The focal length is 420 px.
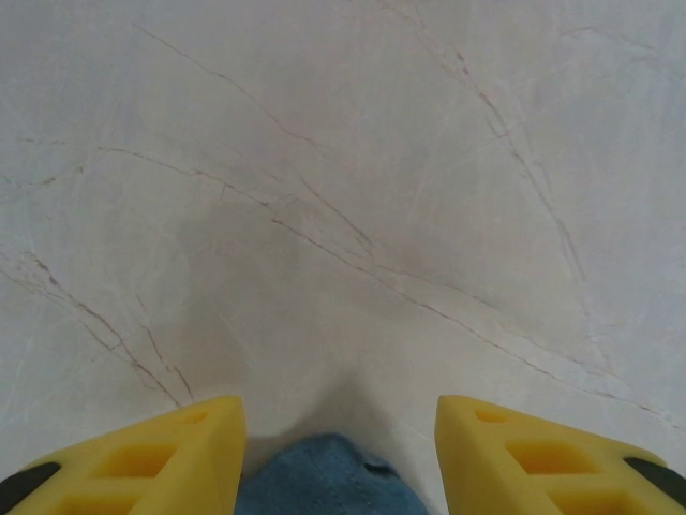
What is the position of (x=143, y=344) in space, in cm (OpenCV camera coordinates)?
(-4.6, 2.0, 9.9)

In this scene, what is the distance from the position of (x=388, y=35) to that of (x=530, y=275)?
3.02 inches

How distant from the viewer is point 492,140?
117 mm

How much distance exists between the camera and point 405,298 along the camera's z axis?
113 millimetres

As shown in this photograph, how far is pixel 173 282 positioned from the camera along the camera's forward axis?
100mm

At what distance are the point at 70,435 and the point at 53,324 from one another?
26mm

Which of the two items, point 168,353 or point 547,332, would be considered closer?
point 168,353

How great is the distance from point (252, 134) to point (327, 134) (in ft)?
0.061

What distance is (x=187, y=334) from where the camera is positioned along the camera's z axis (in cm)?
10.1

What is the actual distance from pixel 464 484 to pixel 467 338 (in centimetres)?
4.8

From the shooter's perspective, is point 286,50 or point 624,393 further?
point 624,393

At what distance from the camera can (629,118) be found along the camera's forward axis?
0.127 metres

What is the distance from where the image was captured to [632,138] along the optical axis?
0.127m

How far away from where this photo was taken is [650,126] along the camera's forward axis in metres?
0.128

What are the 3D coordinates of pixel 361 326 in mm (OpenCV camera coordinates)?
(7, 18, 110)

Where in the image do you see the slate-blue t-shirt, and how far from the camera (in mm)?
(327, 483), 108 mm

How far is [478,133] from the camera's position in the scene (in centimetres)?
11.6
